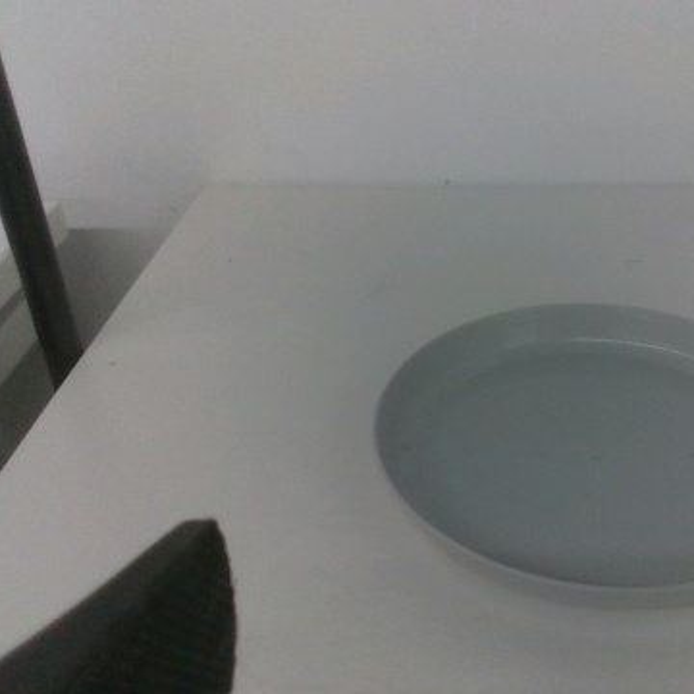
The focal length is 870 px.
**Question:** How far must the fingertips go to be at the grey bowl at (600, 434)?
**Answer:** Approximately 10.7 inches.

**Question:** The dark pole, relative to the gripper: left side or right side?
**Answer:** Left.

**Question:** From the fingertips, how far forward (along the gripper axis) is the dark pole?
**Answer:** Approximately 11.8 inches.

